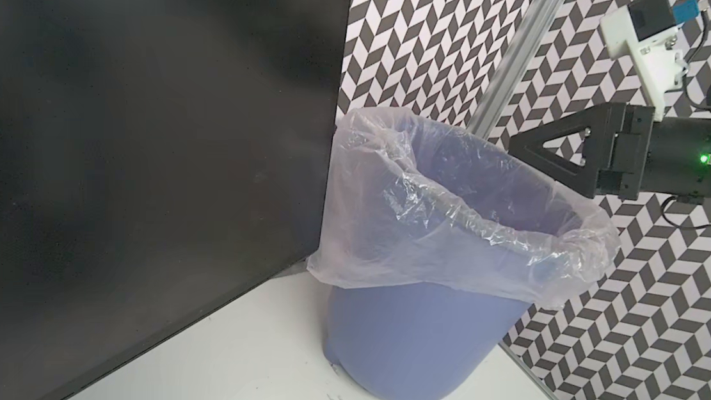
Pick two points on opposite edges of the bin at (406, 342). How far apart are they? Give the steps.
Actual size ≈ 33.0 cm
Opposite edges: (364, 387), (501, 149)
Size in pixels = sqrt((501 - 364)^2 + (387 - 149)^2) = 275 px
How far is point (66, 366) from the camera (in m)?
0.202
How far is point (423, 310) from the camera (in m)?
0.422
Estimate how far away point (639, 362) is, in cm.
67.3
